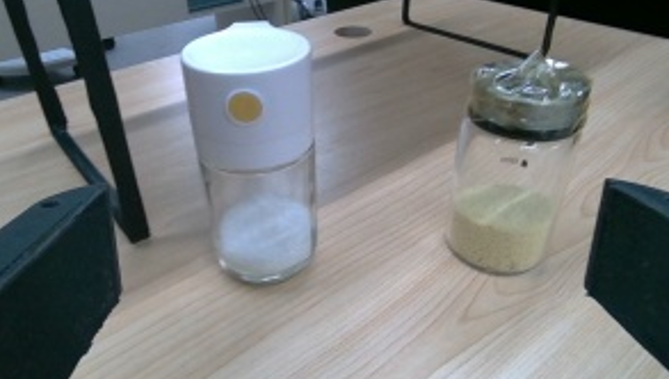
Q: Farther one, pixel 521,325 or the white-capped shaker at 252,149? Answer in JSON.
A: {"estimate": "pixel 521,325"}
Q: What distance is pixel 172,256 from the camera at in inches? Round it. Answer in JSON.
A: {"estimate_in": 13}
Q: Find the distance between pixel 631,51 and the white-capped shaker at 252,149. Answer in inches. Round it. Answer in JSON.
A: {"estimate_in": 23}
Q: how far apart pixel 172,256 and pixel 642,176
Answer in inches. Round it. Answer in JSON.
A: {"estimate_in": 14}
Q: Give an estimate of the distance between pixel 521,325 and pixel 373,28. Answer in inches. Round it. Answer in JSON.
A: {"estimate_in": 21}
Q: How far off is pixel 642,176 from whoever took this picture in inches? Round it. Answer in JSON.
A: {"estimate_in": 16}
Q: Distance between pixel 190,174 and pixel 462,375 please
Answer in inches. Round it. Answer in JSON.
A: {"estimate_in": 10}
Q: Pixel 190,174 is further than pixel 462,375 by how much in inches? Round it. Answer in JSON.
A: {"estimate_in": 6}
